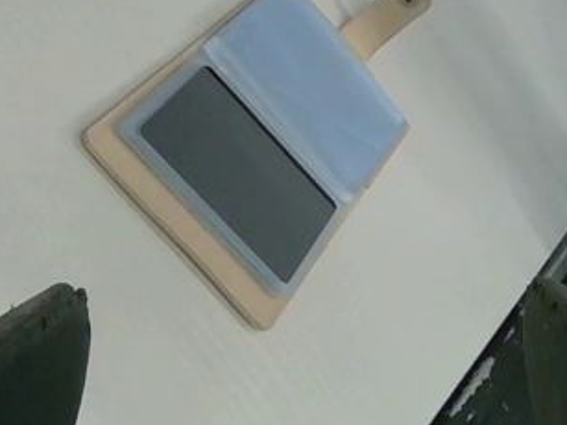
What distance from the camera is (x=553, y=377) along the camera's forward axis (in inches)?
5.01

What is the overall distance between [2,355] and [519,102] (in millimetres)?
439

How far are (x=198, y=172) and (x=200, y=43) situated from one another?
0.218ft

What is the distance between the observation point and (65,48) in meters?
0.31

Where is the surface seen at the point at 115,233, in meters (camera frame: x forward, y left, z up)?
(0.295, 0.061, -0.008)

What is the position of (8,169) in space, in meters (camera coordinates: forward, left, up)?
(0.279, 0.095, 0.015)

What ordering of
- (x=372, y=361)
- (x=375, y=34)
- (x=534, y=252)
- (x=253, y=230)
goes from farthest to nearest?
(x=534, y=252) → (x=375, y=34) → (x=372, y=361) → (x=253, y=230)

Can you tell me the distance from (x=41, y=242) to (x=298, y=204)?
11.2 centimetres

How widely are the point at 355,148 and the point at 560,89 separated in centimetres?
22.6

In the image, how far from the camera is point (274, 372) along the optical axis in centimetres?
31.7

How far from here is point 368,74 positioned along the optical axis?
404 millimetres

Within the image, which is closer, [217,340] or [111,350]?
[111,350]

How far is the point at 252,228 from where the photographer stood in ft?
1.06

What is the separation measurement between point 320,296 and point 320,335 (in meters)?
0.02

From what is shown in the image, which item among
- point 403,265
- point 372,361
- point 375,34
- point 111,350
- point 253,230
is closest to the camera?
point 111,350

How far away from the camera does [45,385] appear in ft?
0.41

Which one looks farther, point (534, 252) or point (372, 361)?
point (534, 252)

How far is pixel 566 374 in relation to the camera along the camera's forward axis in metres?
0.12

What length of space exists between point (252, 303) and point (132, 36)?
0.12 m

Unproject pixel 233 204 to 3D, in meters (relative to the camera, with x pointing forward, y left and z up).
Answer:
(0.323, 0.020, 0.003)

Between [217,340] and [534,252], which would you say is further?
[534,252]

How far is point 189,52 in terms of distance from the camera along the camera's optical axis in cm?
34.4

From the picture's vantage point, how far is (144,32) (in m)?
0.33
